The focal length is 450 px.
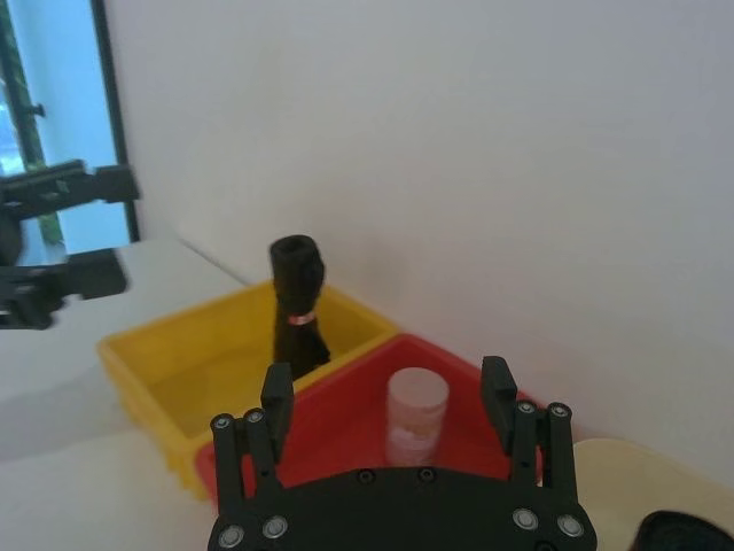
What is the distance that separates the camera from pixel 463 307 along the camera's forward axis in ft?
1.368

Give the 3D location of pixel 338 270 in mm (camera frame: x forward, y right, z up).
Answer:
(521, -35, 6)

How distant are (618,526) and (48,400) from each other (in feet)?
1.708

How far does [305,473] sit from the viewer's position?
37.9 centimetres

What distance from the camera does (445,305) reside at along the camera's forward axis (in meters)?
0.431

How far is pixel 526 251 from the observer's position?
36.1cm

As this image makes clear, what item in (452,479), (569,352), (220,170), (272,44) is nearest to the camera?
(452,479)

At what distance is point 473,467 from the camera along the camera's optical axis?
392mm

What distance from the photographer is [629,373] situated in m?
0.332

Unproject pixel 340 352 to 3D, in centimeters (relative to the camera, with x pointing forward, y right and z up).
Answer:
(51.7, -3.3, -8.9)

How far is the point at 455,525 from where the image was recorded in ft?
0.324

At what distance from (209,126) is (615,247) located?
1.754ft

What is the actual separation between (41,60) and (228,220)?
3.009ft

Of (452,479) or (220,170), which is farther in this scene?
(220,170)

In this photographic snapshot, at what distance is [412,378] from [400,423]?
3.8cm

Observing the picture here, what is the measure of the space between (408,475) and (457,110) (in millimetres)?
319

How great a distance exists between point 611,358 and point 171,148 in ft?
2.235

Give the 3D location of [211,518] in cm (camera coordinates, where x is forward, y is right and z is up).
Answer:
(34.0, -12.0, -18.5)

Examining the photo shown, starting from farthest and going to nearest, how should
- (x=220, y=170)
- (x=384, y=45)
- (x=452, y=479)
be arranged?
(x=220, y=170) → (x=384, y=45) → (x=452, y=479)

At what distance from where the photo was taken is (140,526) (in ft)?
1.098

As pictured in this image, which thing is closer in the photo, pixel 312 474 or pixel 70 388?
pixel 312 474

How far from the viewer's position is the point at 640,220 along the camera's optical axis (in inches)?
11.67
